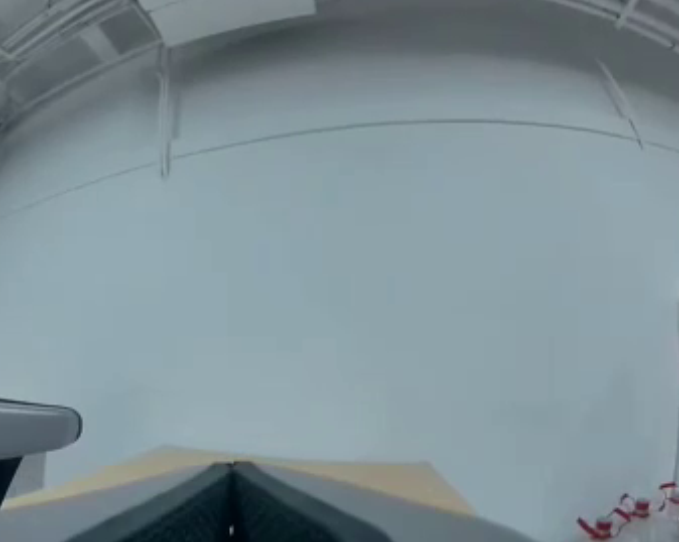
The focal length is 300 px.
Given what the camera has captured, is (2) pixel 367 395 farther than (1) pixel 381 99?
No

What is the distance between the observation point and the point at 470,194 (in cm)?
135.8

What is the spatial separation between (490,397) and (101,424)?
5.416 feet

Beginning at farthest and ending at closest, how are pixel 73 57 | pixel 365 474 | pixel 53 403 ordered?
pixel 73 57 > pixel 53 403 > pixel 365 474

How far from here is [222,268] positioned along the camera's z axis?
1222 mm

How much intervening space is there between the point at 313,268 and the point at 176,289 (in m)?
0.603

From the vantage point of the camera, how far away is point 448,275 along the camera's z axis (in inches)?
49.08

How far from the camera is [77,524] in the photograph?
3.8cm

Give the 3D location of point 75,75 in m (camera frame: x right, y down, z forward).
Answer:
(-1.860, -1.647, 1.596)

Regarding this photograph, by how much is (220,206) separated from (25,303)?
1.337 m

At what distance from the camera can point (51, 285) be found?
117.3cm

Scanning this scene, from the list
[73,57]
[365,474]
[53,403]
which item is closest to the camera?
[365,474]

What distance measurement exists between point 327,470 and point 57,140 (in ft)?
8.494

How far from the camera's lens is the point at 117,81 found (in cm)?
161.6

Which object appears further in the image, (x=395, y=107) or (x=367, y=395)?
(x=395, y=107)

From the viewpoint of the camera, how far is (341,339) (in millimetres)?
1153

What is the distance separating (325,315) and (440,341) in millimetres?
442

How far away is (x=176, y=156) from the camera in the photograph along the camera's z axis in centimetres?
140.7

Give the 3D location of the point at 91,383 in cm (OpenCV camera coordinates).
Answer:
(-112.4, 52.2, 103.2)

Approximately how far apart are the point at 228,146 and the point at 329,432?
4.512 ft

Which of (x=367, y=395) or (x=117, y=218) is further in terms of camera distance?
(x=117, y=218)

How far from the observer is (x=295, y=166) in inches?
54.23

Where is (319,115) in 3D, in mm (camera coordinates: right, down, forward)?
(-65, -763, 1473)
